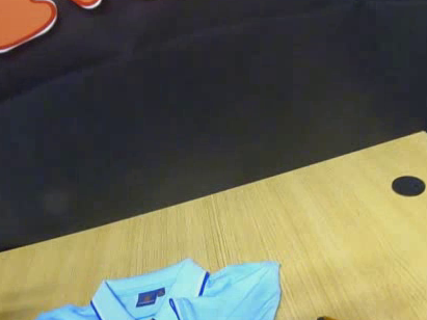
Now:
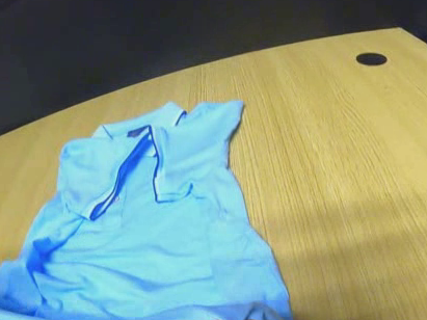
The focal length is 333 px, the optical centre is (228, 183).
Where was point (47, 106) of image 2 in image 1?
[31, 231]
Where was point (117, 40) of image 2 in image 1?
[111, 164]
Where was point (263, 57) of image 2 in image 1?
[283, 183]
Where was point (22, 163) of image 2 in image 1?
[13, 300]
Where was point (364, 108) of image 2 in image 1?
[419, 262]
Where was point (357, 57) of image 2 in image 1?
[393, 184]
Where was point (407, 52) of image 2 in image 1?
out of view
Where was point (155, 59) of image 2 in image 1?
[156, 186]
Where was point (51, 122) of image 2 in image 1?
[37, 251]
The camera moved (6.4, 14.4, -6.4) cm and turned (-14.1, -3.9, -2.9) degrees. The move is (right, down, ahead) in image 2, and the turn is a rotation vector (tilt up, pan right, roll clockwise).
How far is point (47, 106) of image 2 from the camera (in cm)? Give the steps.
Match in image 1: (31, 231)
Lens distortion: too large to triangulate
Depth ≈ 66.8 cm
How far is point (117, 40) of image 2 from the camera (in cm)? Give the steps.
Match in image 1: (111, 164)
Lens distortion: too large to triangulate
Depth ≈ 55.6 cm
